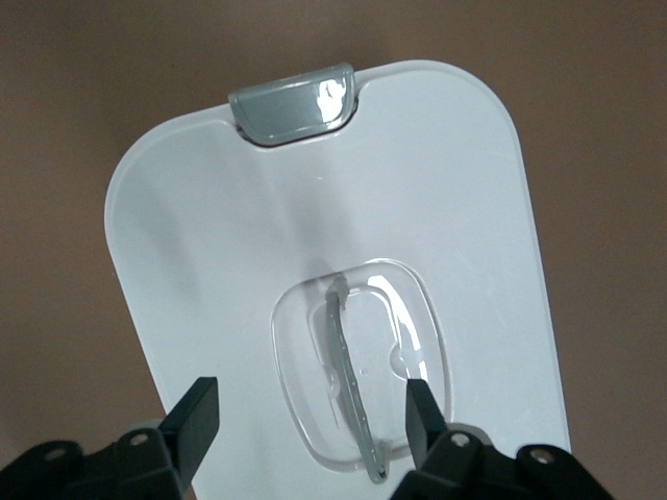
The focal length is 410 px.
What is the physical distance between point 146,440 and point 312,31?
344mm

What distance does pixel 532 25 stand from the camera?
357 mm

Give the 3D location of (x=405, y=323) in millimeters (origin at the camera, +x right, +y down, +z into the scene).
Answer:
(40, 40, 233)

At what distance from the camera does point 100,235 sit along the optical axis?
1.214ft

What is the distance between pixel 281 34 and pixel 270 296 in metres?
0.248

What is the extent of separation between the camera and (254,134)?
0.669ft

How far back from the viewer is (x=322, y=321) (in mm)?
228

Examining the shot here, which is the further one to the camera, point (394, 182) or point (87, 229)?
point (87, 229)

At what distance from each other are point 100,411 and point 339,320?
0.315 m

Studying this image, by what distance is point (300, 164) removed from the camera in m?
0.212

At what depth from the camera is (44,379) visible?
0.391 meters

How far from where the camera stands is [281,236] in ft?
0.718

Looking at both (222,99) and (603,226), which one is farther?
(603,226)

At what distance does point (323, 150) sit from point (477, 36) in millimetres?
241

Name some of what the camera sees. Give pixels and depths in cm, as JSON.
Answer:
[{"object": "handle bar", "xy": [348, 386], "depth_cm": 22.8}]

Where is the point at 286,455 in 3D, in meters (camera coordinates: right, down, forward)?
(-0.031, 0.122, 0.244)

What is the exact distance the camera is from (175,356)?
9.02 inches

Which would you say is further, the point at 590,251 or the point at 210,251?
the point at 590,251
